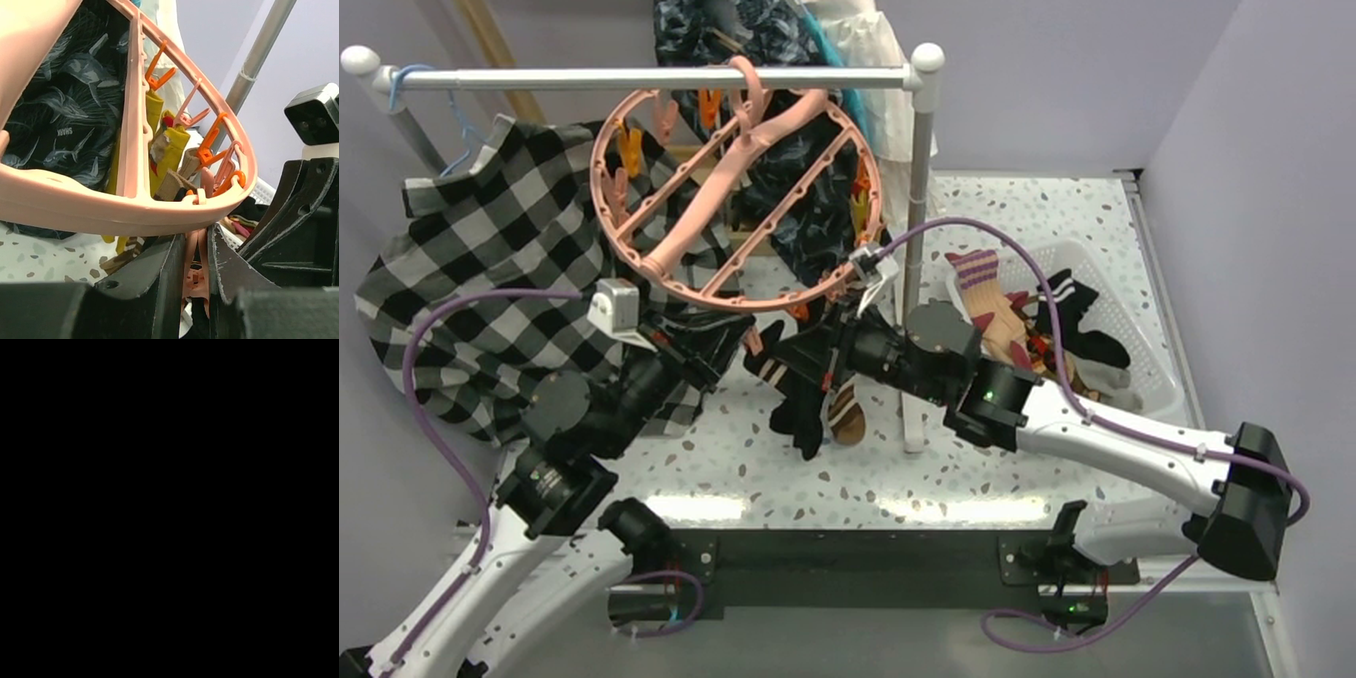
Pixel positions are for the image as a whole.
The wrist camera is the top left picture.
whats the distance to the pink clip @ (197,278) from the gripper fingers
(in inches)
1.0 inches
